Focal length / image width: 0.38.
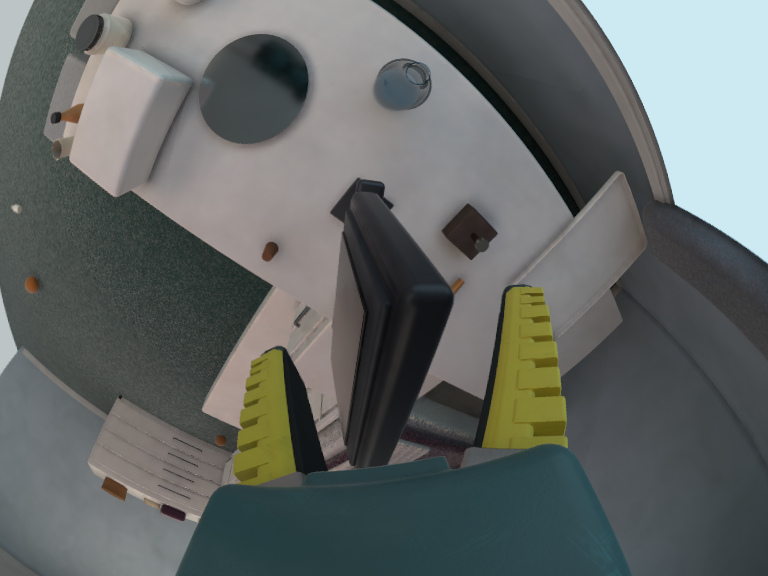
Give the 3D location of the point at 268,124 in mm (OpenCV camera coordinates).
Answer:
(-250, -354, 523)

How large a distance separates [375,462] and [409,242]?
0.660ft

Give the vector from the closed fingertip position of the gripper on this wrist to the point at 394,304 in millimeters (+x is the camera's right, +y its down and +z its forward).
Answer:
(0, -18, 14)

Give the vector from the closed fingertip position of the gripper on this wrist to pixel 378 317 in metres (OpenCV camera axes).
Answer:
(-0.009, -0.011, 0.023)

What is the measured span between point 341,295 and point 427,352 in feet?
0.433

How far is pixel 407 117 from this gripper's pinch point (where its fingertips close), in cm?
58.3

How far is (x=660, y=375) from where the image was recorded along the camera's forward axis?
1.277m

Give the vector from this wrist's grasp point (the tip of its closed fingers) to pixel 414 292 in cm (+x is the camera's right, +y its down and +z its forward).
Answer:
(0.9, -2.5, 0.3)

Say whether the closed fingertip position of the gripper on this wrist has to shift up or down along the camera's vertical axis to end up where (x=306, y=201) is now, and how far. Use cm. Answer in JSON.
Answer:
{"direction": "up", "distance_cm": 23.0}

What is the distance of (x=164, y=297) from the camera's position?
5.228ft

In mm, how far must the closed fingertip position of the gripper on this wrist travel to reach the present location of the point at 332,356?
230

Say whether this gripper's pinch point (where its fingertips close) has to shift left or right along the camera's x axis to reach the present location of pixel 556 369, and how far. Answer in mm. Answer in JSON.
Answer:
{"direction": "right", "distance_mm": 41}

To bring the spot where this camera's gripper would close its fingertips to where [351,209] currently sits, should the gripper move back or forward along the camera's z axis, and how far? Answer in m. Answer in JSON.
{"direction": "forward", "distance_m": 0.150}

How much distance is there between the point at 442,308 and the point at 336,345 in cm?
19.1

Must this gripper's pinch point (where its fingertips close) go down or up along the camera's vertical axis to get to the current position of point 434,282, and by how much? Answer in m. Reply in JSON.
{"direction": "up", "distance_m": 0.030}

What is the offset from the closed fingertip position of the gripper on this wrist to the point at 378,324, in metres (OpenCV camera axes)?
(-0.009, -0.007, 0.024)

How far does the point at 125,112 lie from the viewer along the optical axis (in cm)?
33.8

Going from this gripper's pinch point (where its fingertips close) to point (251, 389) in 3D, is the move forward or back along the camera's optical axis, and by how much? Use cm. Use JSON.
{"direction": "back", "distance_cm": 3.0}

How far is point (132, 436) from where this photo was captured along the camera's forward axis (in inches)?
77.84

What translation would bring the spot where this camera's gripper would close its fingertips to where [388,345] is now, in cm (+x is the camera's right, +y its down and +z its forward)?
(-0.3, 0.6, 2.5)
